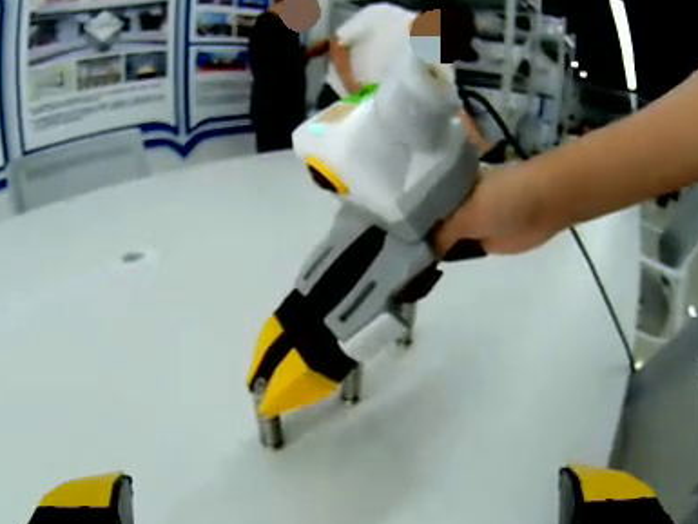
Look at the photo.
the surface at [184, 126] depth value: 212 cm.
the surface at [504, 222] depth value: 19 cm.
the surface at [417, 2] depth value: 244 cm.
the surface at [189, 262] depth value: 49 cm.
